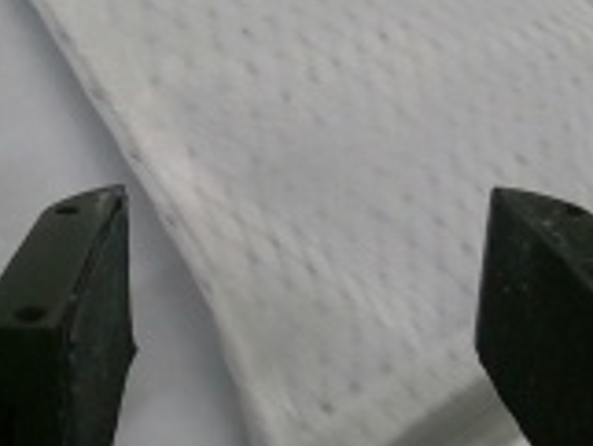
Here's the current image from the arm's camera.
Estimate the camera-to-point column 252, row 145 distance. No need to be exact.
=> The camera is separated from point column 252, row 145 by 16 centimetres.
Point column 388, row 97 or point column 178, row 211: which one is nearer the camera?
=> Of point column 388, row 97 and point column 178, row 211, the camera is closer to point column 178, row 211.
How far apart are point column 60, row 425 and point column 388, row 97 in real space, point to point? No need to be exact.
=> The distance of point column 60, row 425 from point column 388, row 97 is about 12 centimetres.
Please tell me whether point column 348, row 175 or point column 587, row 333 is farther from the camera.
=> Between point column 587, row 333 and point column 348, row 175, the one that lies farther from the camera is point column 348, row 175.
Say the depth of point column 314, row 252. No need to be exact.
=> Seen from the camera, point column 314, row 252 lies at a depth of 15 centimetres.
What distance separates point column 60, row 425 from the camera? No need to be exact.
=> From the lens, point column 60, row 425 is about 7 centimetres away.
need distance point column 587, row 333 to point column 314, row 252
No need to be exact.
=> The 3D distance between point column 587, row 333 and point column 314, row 252 comes to 8 centimetres.
